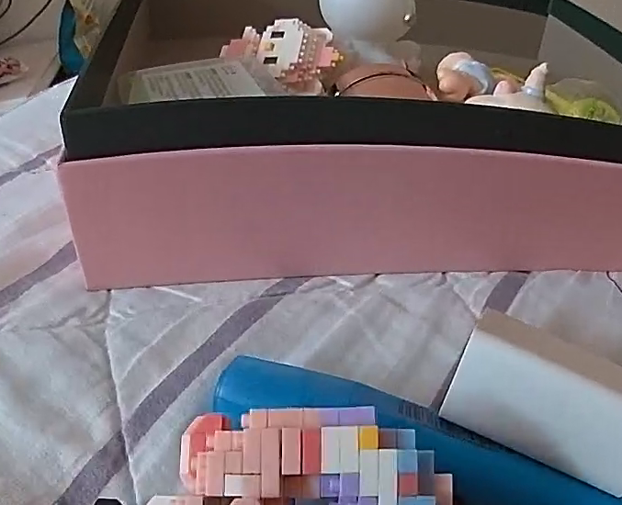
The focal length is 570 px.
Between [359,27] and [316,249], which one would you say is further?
[359,27]

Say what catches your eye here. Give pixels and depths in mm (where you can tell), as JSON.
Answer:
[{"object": "pink box", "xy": [419, 208], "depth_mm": 168}, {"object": "white charger", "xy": [552, 406], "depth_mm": 109}, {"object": "blue tube", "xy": [433, 440]}]

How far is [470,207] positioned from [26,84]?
1048 millimetres

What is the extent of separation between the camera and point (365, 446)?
0.285 ft

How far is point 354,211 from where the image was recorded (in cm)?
16.5

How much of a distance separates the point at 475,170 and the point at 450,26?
248 mm

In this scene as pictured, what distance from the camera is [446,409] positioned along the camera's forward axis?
12.0cm

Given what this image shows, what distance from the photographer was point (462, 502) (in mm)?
106

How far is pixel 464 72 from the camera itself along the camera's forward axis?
20.8cm

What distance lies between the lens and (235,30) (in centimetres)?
34.1

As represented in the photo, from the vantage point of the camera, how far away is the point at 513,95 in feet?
0.62

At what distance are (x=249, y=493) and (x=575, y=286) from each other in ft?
0.49

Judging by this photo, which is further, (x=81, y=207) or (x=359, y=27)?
(x=359, y=27)

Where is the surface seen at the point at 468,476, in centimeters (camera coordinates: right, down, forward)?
(3.4, 4.6, 10.9)

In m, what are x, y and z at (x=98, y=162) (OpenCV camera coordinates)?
(-0.055, -0.025, 0.140)

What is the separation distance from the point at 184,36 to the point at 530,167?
24.9 cm

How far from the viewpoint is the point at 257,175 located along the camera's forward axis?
0.15 m

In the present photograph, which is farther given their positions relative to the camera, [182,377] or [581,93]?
[581,93]
